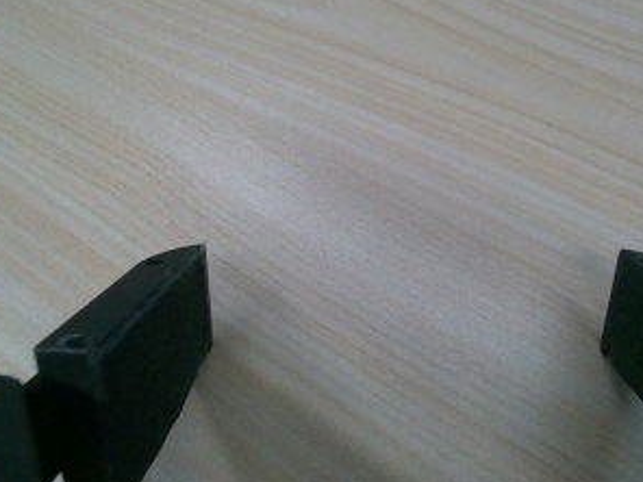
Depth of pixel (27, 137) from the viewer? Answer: 13.5 centimetres
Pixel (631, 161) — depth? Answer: 11.9 centimetres
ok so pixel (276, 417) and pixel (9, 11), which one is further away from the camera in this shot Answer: pixel (9, 11)
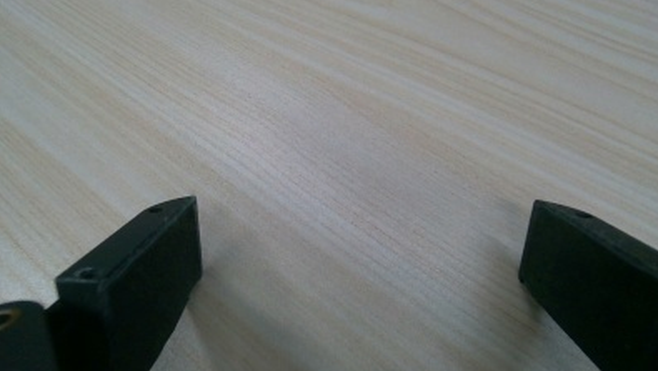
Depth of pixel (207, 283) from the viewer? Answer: 9.9 centimetres
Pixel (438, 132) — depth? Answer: 12.4 centimetres
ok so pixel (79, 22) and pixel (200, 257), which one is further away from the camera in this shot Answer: pixel (79, 22)
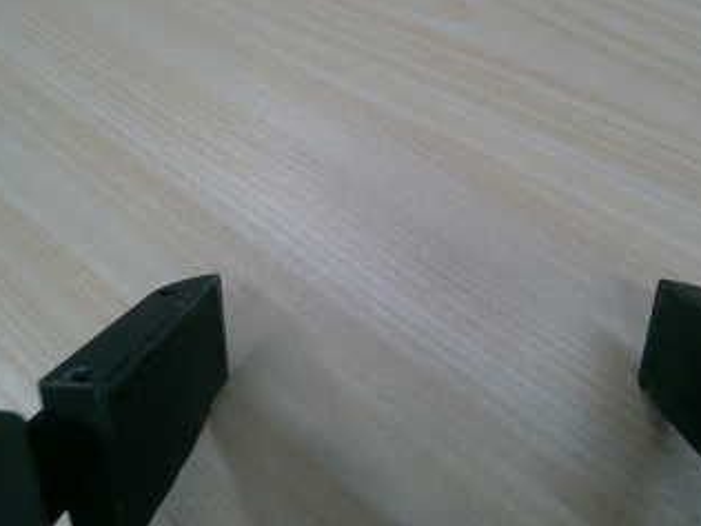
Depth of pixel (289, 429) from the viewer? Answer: 9.8 centimetres
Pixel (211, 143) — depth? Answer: 13.4 centimetres
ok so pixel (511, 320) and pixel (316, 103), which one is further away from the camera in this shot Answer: pixel (316, 103)
